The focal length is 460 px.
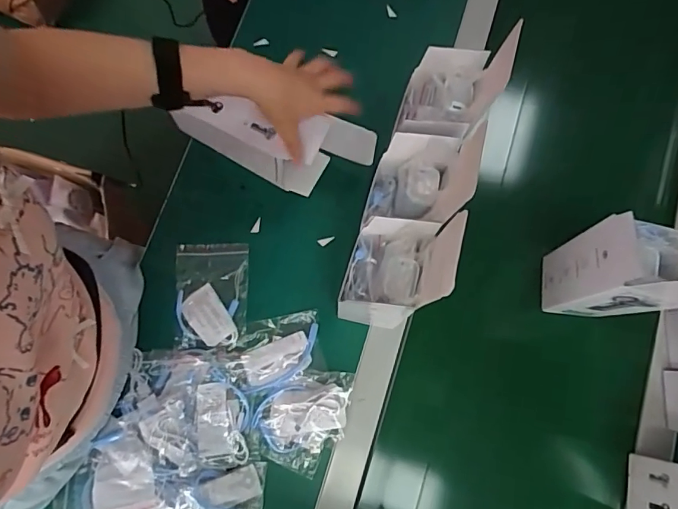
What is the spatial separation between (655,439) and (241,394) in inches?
20.02

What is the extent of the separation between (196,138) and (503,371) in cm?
60.1

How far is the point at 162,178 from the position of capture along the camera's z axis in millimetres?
1025

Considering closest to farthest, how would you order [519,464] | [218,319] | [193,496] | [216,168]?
1. [193,496]
2. [218,319]
3. [216,168]
4. [519,464]

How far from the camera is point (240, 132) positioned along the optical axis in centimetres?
54.7

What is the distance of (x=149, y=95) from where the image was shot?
0.435 m

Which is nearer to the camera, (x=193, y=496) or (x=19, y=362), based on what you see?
(x=19, y=362)

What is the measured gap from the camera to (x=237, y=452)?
511 mm

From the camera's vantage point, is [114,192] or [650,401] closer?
[650,401]

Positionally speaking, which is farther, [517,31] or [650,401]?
[650,401]

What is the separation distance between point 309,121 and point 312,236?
14.1 centimetres

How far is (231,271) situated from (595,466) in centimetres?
60.4

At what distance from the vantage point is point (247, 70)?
1.505 feet

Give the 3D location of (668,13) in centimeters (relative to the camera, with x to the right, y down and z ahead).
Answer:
(48.1, -35.0, 68.5)

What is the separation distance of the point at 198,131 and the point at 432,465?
63.1cm

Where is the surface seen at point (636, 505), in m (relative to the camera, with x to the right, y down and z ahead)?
(0.334, 0.282, 0.495)

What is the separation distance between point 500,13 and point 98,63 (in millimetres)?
624

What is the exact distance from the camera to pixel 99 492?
1.619 feet

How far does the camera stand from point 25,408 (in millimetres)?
256

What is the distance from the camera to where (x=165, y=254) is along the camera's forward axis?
1.897ft

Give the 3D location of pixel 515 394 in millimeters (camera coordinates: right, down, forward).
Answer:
(295, 235, 751)

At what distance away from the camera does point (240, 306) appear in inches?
22.12

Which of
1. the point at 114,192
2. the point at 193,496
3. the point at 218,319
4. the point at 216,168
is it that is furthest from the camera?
the point at 114,192
